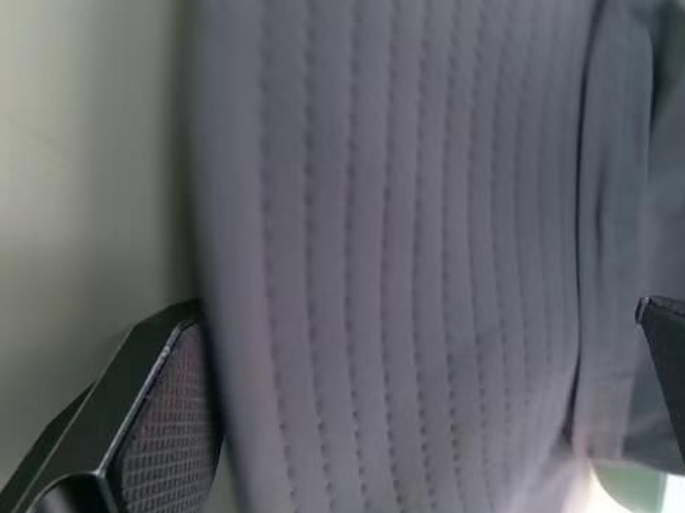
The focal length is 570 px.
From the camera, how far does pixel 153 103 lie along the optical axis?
8.5 cm

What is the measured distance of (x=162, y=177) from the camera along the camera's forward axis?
84mm

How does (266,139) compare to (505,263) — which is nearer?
(266,139)

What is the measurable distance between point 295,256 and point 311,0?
0.036m

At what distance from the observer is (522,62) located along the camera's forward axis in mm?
136

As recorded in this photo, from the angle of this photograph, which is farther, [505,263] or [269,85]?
[505,263]

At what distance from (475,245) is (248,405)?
0.066 m

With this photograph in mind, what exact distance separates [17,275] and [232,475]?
0.041 meters

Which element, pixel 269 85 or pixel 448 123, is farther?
pixel 448 123

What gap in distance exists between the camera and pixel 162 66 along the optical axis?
0.085 m

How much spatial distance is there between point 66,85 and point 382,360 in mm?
66

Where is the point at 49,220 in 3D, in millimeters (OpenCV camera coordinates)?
(-39, -5, 75)

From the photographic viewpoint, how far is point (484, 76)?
122 mm

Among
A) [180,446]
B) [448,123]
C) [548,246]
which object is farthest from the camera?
[548,246]

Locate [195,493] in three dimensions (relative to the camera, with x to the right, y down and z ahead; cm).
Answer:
(-1.9, 3.1, 7.3)

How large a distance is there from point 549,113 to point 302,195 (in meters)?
0.097

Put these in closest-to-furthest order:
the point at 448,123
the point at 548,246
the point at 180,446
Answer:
the point at 180,446 < the point at 448,123 < the point at 548,246

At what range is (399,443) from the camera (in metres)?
0.106

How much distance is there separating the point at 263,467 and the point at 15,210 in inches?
1.93

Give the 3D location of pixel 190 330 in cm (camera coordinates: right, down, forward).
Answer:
(-2.0, 1.0, 7.4)

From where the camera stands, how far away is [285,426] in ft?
0.279

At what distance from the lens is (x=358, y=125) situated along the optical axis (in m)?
0.090

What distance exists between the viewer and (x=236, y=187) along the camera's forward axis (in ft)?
0.249
